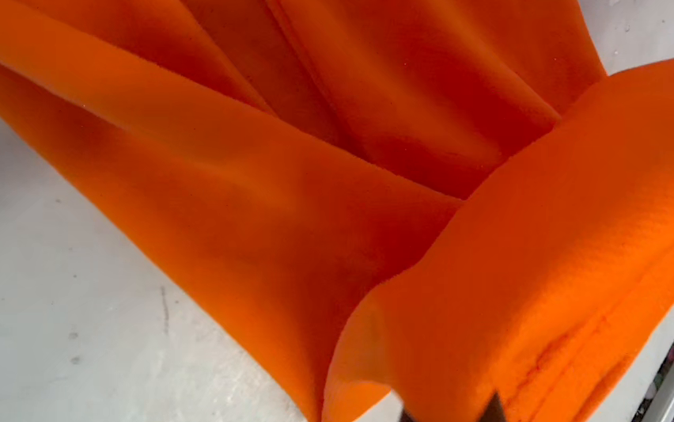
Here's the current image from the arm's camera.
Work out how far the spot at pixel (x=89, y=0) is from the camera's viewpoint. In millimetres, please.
141 mm
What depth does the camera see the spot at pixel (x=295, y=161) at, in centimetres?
15.5 cm
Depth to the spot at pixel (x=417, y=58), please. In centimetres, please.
18.0 cm
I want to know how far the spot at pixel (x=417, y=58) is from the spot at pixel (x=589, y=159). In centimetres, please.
8.7 cm
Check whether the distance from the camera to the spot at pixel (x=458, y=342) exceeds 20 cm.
No
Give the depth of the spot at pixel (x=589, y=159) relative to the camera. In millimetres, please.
107 mm
